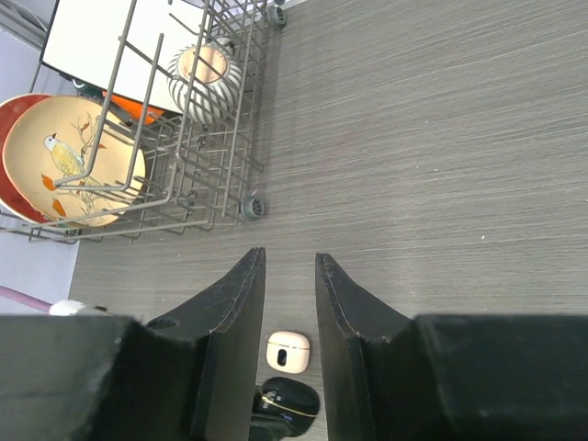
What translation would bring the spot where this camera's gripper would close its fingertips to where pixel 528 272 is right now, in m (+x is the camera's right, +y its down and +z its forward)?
(0.223, 0.032, 0.187)

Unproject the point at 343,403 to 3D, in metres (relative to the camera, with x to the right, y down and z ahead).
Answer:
(0.009, 0.035, 0.068)

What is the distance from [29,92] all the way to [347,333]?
0.890 meters

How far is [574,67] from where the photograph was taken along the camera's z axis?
0.365 meters

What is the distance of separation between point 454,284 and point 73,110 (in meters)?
0.587

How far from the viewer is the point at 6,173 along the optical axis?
47.2 cm

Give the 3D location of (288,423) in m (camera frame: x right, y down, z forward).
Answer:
(-0.006, 0.156, 0.275)

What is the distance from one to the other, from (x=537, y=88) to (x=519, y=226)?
0.498ft

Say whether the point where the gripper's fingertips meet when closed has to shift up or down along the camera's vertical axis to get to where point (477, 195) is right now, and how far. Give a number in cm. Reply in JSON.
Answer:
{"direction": "up", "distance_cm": 4.4}

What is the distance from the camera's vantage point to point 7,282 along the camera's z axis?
65.4cm

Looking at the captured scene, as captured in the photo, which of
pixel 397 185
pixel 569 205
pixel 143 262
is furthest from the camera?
pixel 143 262

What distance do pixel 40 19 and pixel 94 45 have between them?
1.205 feet

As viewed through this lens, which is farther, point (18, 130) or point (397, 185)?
point (18, 130)

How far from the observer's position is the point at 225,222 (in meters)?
0.541

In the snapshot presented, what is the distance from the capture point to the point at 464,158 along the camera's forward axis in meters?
0.394

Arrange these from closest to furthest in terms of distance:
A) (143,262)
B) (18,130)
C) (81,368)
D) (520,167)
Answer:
(81,368), (520,167), (18,130), (143,262)

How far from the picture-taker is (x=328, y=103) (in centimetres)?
50.4

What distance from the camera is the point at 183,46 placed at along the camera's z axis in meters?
0.577

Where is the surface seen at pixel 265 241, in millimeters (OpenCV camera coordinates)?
(-42, 29, 497)

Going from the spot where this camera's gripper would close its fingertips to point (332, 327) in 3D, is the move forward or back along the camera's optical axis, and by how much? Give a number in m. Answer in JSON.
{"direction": "back", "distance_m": 0.067}

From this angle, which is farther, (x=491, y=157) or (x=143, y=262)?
(x=143, y=262)

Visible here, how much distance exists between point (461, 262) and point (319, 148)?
233mm

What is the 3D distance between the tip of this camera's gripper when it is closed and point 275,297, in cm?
32.7

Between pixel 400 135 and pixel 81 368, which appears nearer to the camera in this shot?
pixel 81 368

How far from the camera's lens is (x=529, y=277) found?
1.100ft

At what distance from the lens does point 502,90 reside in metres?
0.393

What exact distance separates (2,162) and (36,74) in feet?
1.122
